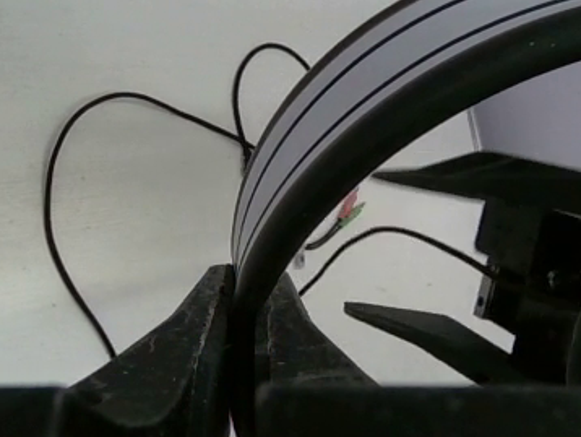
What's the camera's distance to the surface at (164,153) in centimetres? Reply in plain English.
The surface at (164,153) sits about 54.4 centimeters away.
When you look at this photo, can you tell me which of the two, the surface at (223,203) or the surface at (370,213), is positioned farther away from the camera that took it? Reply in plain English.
My answer is the surface at (370,213).
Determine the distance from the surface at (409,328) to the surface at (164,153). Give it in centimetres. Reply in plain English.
I get 28.3 centimeters.
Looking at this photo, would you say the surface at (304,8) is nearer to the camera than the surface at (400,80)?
no
